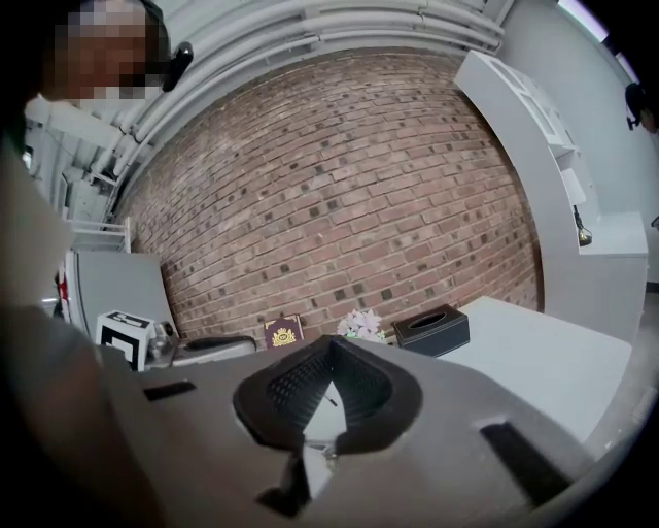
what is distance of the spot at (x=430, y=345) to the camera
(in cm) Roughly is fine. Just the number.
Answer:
36
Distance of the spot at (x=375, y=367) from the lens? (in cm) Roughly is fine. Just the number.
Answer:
6
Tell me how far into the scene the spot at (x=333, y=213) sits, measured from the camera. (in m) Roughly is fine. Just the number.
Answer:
0.62
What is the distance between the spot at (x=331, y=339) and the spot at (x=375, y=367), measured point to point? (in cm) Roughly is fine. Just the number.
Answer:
4
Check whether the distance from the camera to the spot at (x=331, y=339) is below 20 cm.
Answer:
Yes
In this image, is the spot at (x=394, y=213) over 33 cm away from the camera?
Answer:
Yes
